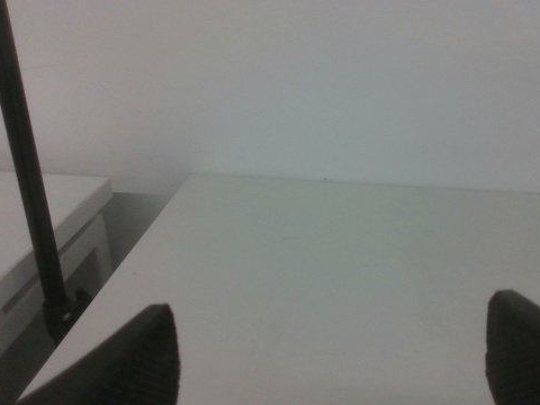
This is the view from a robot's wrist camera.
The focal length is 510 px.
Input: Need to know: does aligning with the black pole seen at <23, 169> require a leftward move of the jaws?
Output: Yes.
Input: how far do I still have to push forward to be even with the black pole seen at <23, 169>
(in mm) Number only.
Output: 321
